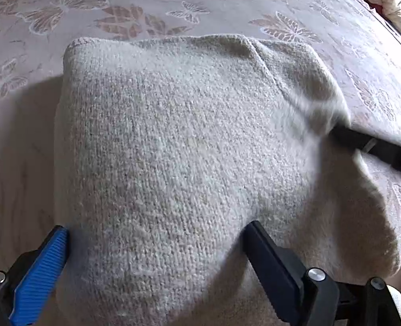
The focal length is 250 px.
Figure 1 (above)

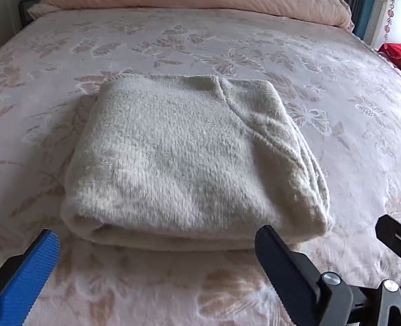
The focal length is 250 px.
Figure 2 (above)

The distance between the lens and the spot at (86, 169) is 17.1 cm.
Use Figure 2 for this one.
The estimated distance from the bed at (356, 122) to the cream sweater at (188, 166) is 42.0 cm.
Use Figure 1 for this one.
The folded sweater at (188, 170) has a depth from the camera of 12.5 cm.
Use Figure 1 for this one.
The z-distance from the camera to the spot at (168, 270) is 9.9 cm.
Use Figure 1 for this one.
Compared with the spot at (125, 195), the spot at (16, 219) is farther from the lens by 3.6 cm.
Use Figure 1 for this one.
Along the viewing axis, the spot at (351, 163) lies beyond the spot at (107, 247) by 7.5 cm.
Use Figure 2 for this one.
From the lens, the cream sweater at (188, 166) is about 20.5 cm away.
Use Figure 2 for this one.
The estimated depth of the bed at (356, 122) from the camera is 43.5 cm.
